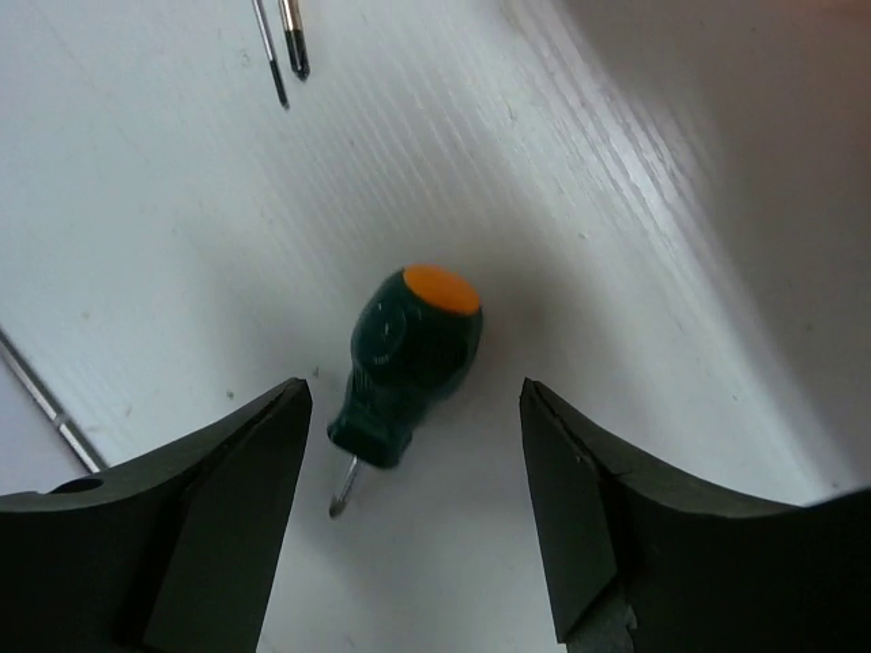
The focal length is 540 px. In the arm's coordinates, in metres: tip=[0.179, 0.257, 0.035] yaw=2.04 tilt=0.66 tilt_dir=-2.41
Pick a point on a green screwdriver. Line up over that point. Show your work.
Green screwdriver: at (415, 336)
Where the gripper would land: (413, 393)
Offset right in the picture ≈ 0.003 m
Offset up in the picture ≈ 0.019 m
Picture right, in the arm's axes = (cos(yaw), sin(yaw)) = (cos(2.04), sin(2.04)) = (-0.452, 0.892)
Picture up, in the arm's axes = (-sin(yaw), cos(yaw)) = (-0.892, -0.452)
Move = offset right × picture right + offset up × picture up = 0.003 × (-0.452, 0.892) + 0.019 × (-0.892, -0.452) = (-0.018, -0.006) m
Goal = tip + move = (0.179, 0.257) + (-0.018, -0.006) = (0.161, 0.251) m
Length of the move = √((-0.018)² + (-0.006)²) = 0.019 m
Already lined up (within 0.02 m)? 0.019 < 0.02, so yes
